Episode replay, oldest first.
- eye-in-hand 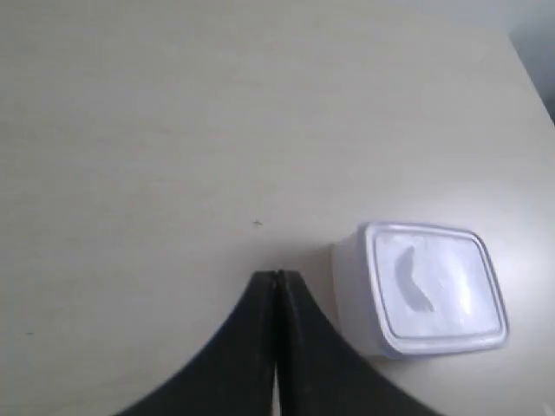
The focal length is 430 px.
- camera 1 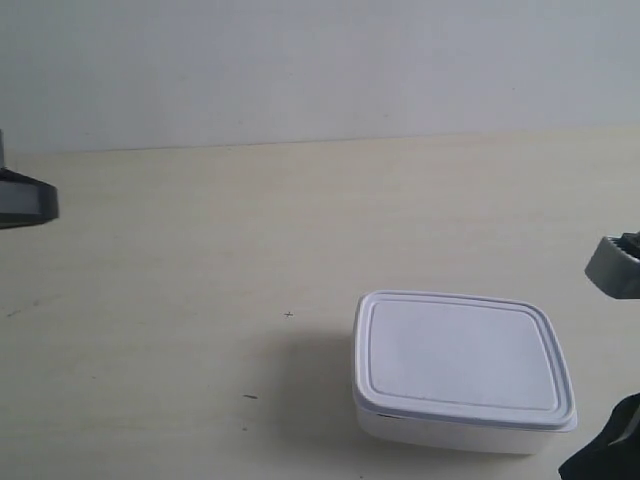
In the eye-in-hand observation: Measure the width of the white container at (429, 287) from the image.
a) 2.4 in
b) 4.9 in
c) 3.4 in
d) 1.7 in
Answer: b
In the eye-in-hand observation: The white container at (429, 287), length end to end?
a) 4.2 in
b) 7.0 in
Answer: b
